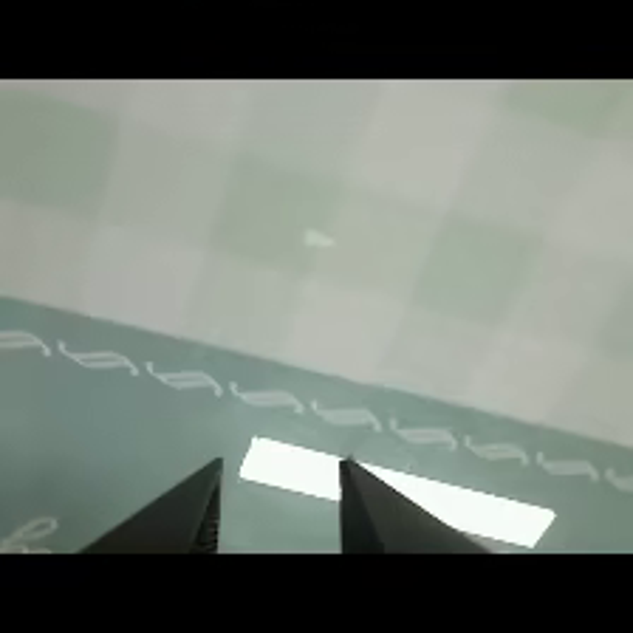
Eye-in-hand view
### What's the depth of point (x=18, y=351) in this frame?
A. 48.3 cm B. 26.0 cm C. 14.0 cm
B.

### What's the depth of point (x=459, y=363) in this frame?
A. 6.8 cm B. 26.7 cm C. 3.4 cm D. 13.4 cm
B.

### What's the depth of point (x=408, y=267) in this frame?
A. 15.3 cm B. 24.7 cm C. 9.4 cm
B.

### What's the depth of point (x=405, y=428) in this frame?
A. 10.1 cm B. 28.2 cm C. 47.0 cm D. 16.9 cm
B.

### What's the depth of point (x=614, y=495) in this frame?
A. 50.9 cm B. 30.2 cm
B.

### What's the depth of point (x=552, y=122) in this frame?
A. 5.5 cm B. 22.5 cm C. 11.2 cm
B.

